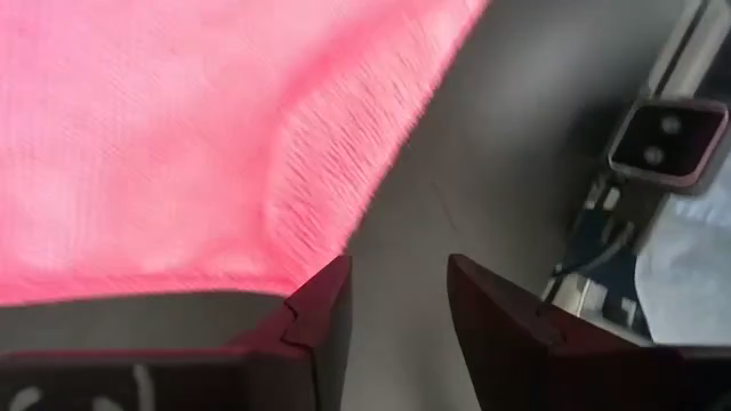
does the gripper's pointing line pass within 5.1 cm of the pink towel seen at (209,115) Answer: no
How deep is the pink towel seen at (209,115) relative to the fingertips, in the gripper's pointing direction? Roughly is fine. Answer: approx. 2 cm
